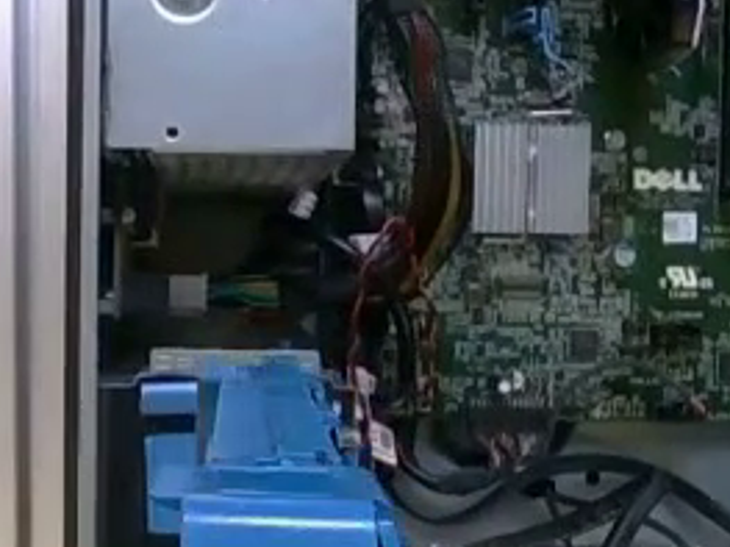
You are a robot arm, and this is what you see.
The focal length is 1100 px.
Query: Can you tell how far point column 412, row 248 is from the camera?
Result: 14 inches
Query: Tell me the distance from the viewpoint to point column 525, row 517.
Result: 17 inches
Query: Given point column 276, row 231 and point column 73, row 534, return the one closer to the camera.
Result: point column 73, row 534
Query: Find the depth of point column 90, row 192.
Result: 10 inches
